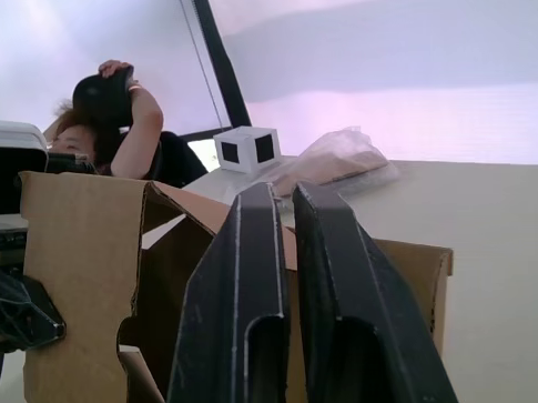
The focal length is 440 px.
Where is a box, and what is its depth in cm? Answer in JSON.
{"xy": [247, 150], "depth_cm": 81.4}
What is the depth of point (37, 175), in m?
0.201
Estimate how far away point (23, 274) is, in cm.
20.0
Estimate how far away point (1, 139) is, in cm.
21.9
